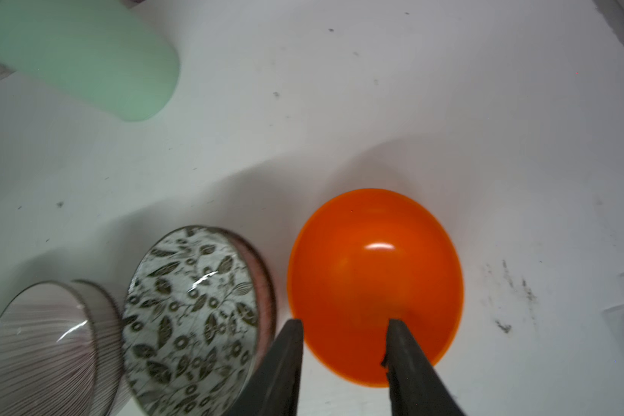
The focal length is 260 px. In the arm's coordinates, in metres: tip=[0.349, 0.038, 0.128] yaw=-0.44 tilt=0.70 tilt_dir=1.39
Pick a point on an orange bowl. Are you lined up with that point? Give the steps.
Orange bowl: pixel (373, 262)
Going straight down, the gripper lands at: (369, 289)
Offset right in the image ≈ 0.003 m
Offset up in the image ≈ 0.019 m
Image right, in the arm's axes = (cos(yaw), sin(yaw)) = (cos(-0.44), sin(-0.44)) = (0.905, -0.426)
Image up, in the arm's axes = (-sin(yaw), cos(yaw)) = (0.426, 0.905)
Move = offset right * image right + offset up * image up = 0.003 * (0.905, -0.426) + 0.019 * (0.426, 0.905) = (0.011, 0.016) m
Target = tip + move = (0.349, 0.038) + (0.011, 0.016) = (0.360, 0.054) m
Length of the move = sqrt(0.011^2 + 0.016^2) = 0.019 m
Lined up (within 0.02 m)? 0.019 < 0.02, so yes
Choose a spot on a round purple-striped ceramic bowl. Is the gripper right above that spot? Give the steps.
Round purple-striped ceramic bowl: pixel (54, 351)
Going straight down, the gripper lands at: (369, 289)
Offset right in the image ≈ -0.266 m
Offset up in the image ≈ -0.053 m
Image right, in the arm's axes = (cos(yaw), sin(yaw)) = (cos(-0.44), sin(-0.44)) = (0.905, -0.426)
Image up, in the arm's axes = (-sin(yaw), cos(yaw)) = (0.426, 0.905)
Move = offset right * image right + offset up * image up = -0.266 * (0.905, -0.426) + (-0.053) * (0.426, 0.905) = (-0.263, 0.065) m
Target = tip + move = (0.349, 0.038) + (-0.263, 0.065) = (0.086, 0.103) m
Length of the move = sqrt((-0.263)^2 + 0.065^2) = 0.271 m
Lined up (within 0.02 m)? 0.271 >= 0.02, so no
